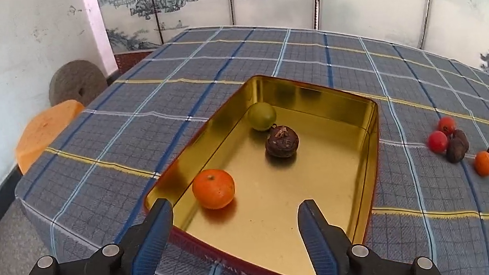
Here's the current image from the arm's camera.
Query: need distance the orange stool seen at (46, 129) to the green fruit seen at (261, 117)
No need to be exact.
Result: 0.82 metres.
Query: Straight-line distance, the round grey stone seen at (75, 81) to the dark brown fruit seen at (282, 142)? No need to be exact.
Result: 1.60 metres.
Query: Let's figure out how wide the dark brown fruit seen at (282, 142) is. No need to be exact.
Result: 0.04 metres.
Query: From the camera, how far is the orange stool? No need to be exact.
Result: 0.68 metres.
